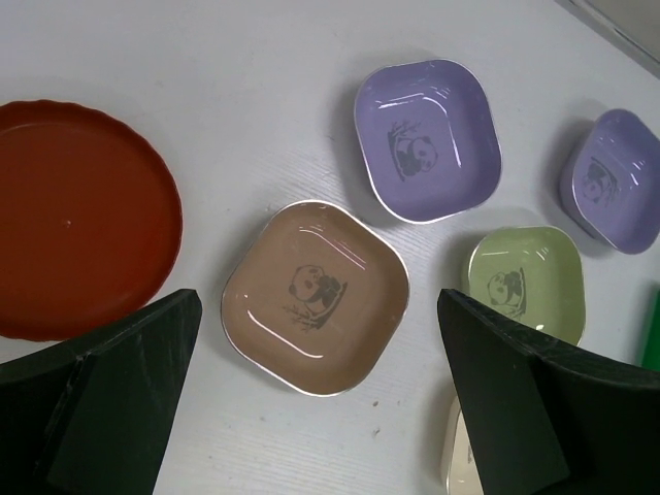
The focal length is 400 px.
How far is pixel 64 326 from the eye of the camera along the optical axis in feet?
0.982

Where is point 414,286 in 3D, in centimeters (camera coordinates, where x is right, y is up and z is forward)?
(7.9, -3.2, 39.5)

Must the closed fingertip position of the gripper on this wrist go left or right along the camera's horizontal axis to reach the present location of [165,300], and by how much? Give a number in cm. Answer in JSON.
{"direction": "left", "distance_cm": 4.8}

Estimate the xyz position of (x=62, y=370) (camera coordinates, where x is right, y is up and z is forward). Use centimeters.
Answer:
(-5.2, -2.2, 7.6)

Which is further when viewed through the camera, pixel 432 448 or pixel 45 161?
pixel 432 448

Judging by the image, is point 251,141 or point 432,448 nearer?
point 251,141

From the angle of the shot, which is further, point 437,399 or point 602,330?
point 602,330

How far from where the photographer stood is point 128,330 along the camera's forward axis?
0.102m

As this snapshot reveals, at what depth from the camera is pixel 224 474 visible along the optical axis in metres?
0.337

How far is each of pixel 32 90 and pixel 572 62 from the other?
0.540 meters

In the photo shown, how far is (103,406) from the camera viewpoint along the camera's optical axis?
8.9 cm

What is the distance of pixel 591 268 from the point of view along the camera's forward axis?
1.534 feet

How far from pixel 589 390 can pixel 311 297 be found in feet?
0.994

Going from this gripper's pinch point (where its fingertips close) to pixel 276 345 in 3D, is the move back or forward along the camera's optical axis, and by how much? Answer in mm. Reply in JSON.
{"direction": "forward", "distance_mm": 199}

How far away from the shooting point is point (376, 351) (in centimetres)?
35.2

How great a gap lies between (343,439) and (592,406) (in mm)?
341

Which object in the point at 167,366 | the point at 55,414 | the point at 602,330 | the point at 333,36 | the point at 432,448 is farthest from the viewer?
the point at 602,330

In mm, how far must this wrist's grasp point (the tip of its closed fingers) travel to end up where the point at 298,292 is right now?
210

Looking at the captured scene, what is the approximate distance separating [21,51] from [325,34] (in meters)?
0.242

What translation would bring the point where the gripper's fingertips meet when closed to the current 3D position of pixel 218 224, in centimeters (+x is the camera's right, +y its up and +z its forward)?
(-9.0, 4.1, 18.9)

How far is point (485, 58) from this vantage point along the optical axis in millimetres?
426

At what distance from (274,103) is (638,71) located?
46.5 cm

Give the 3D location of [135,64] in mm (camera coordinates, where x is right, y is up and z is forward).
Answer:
(-158, 151, 320)

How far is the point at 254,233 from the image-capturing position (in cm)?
34.8

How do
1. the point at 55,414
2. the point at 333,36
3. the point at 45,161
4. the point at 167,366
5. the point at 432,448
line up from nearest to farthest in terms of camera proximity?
the point at 55,414, the point at 167,366, the point at 45,161, the point at 333,36, the point at 432,448

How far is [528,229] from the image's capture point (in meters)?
0.403

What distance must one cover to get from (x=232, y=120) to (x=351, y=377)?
24.2 cm
